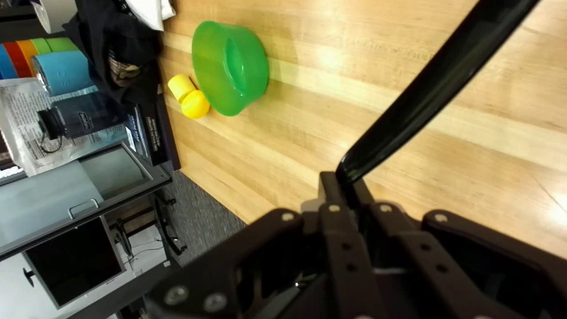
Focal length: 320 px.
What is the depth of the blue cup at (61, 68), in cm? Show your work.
Physical size ~ 8.2 cm
Edge pixels: (57, 52), (67, 92)
Size in pixels = sqrt((67 - 57)**2 + (92 - 52)**2) = 41 px
Distance from the camera = focal length * physical size / size in pixels = 320 * 8.2 / 41 = 64.0 cm
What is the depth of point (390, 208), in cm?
12.6
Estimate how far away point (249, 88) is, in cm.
39.7
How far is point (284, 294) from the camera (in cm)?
11.4
